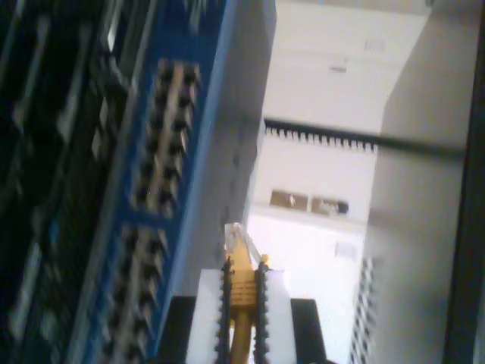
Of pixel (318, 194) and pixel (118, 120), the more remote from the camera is pixel (318, 194).
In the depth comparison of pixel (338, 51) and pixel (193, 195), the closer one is pixel (193, 195).
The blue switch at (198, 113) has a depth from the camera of 0.278 metres.
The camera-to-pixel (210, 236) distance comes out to 0.347 metres.
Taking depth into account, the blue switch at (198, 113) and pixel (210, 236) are 0.107 metres apart.
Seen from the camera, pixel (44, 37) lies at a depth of 0.262 metres.
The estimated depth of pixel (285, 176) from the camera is 3.547 metres.
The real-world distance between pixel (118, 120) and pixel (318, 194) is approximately 3.257 metres.
